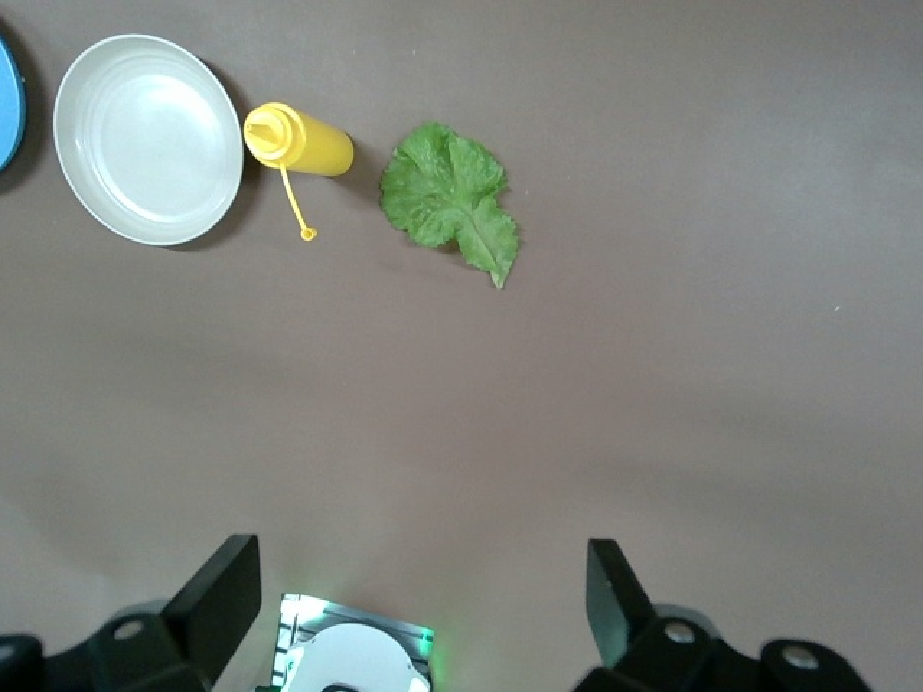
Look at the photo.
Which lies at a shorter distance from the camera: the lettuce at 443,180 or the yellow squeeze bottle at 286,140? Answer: It looks like the yellow squeeze bottle is nearer.
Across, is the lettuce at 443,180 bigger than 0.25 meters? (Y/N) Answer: N
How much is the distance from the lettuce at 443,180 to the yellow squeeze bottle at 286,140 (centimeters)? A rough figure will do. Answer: 17 centimeters
